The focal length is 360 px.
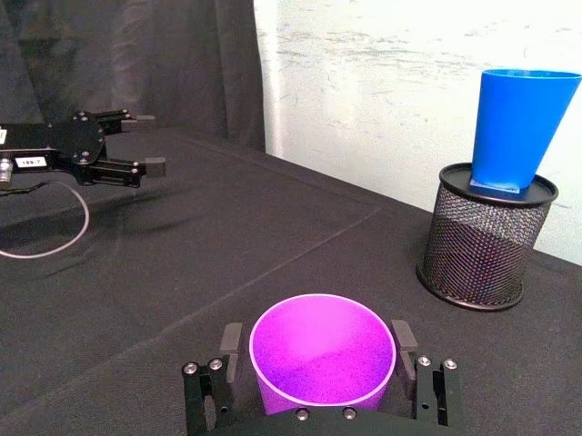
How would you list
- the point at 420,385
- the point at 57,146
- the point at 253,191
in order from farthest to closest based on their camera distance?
the point at 253,191 → the point at 57,146 → the point at 420,385

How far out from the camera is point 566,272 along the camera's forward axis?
333 mm

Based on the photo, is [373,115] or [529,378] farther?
[373,115]

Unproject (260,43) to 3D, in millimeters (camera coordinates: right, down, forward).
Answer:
(-80, -477, 966)

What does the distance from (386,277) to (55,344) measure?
0.895 ft

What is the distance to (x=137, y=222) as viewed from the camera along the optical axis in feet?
1.39

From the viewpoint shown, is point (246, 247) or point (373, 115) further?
point (373, 115)

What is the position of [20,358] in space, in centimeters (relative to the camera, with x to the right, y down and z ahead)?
(-19.0, 9.8, 25.0)

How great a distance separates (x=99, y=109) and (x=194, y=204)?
0.45 meters

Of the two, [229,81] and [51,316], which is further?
[229,81]

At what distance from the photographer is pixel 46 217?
43.7 cm

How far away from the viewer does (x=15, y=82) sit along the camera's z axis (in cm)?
63.0

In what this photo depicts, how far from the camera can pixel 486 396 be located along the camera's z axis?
0.22 meters

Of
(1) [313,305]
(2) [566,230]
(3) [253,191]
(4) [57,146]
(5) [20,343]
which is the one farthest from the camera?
(2) [566,230]

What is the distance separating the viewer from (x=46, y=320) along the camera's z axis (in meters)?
0.28

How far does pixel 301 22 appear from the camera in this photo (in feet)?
2.81

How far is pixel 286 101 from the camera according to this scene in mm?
987

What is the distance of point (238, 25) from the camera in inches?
32.75

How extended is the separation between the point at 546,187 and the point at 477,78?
401 mm

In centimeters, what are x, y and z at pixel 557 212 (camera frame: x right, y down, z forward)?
(42.9, -1.1, 56.8)

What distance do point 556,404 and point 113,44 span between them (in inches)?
33.71

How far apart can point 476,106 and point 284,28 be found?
531 millimetres

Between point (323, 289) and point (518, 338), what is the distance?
153 millimetres
